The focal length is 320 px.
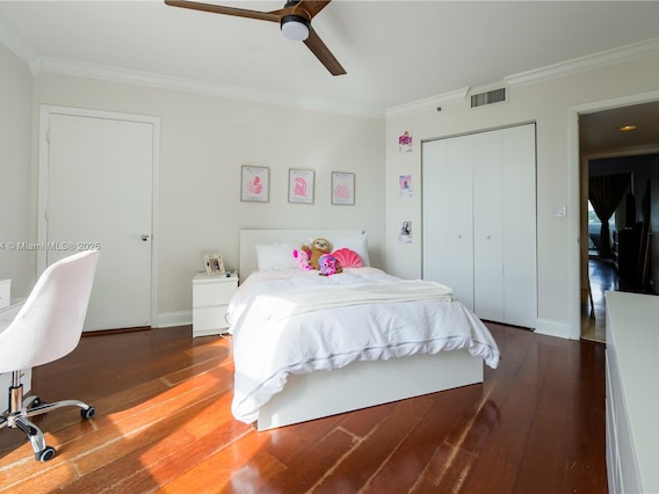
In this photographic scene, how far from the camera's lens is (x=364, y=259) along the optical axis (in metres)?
3.58

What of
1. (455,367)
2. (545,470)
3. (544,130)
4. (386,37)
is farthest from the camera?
(544,130)

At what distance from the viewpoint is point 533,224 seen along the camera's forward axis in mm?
3289

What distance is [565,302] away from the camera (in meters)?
3.09

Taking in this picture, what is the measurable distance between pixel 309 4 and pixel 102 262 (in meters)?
2.87

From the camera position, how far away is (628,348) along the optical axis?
0.77 metres

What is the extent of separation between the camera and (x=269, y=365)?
60.7 inches

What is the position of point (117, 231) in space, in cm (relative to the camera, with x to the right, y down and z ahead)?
(-209, -15, 311)

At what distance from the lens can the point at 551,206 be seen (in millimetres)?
3166

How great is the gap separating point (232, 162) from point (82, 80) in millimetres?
1525

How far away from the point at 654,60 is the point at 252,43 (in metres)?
3.35

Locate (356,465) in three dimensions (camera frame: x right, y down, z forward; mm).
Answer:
(116, 940, 1378)

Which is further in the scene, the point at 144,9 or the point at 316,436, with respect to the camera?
the point at 144,9

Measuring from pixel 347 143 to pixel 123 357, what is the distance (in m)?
3.27

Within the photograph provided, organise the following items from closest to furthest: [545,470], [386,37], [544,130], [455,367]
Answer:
1. [545,470]
2. [455,367]
3. [386,37]
4. [544,130]

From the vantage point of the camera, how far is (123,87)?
3.12 meters

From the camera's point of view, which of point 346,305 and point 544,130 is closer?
point 346,305

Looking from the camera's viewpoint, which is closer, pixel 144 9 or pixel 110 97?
pixel 144 9

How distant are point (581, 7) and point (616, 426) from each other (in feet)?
9.14

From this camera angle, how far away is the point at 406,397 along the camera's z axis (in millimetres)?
1925

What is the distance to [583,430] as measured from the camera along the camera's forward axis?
1641 mm

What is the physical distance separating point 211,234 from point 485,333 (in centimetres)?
275

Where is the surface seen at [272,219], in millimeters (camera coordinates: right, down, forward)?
(-670, -316, 3709)
